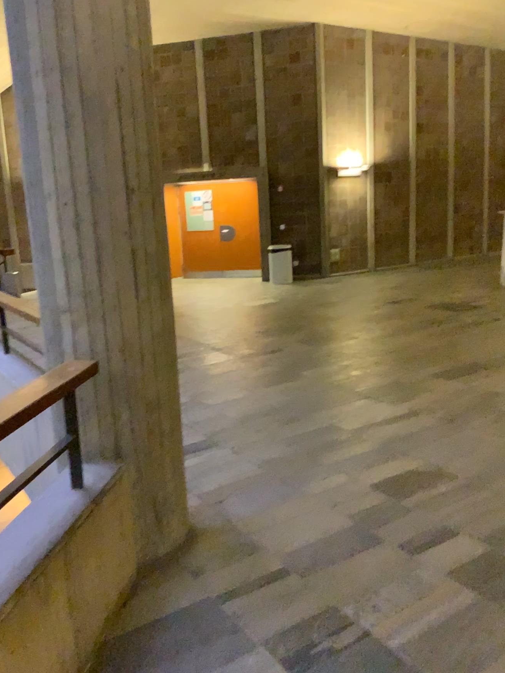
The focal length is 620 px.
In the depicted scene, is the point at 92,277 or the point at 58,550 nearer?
the point at 58,550

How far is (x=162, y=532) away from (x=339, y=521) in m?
0.82

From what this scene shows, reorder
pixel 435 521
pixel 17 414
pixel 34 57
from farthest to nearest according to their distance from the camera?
pixel 435 521 → pixel 34 57 → pixel 17 414

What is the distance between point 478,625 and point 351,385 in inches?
113

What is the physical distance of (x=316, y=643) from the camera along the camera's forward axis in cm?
208

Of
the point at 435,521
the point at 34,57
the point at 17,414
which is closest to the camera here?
the point at 17,414

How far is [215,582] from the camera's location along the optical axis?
96.5 inches

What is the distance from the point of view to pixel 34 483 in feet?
7.39

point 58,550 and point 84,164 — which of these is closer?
point 58,550

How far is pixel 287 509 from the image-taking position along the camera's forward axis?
118 inches

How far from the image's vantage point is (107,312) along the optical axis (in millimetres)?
2353

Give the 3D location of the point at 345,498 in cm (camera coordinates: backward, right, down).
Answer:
(-309, 46, 81)

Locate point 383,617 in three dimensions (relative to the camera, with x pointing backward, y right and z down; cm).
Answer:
(-220, 46, 99)

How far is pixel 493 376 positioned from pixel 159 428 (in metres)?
3.28

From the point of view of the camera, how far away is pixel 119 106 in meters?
2.23

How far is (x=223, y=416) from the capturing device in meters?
4.39

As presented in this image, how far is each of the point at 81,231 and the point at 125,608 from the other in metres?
1.41

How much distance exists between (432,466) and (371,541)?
2.89 feet

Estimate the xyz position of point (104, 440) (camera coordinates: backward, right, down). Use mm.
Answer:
(-2451, -583, 409)

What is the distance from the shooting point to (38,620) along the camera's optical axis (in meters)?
1.75

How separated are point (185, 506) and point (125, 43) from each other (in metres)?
2.07

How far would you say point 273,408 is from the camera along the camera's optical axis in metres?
4.50

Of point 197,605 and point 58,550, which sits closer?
point 58,550
